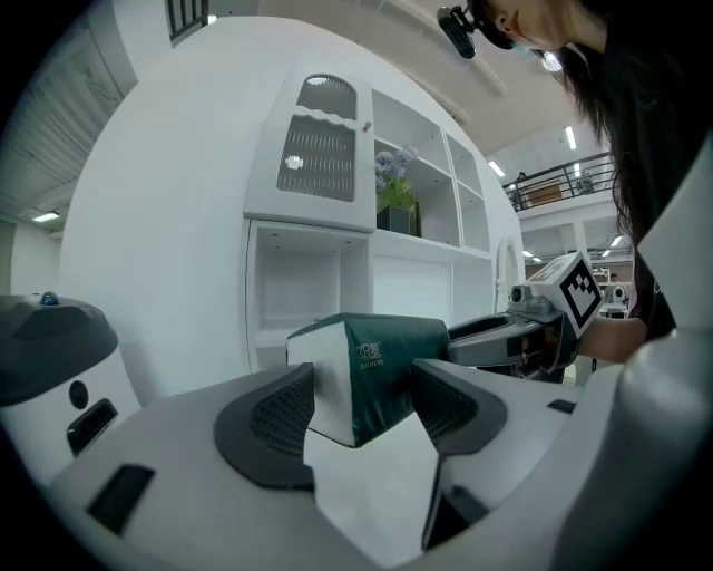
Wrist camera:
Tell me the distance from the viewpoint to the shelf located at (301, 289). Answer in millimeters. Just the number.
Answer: 586
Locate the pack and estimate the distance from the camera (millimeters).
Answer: (383, 363), 104 millimetres
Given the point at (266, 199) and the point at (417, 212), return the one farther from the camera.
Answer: point at (417, 212)
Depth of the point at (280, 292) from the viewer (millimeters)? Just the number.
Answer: 555
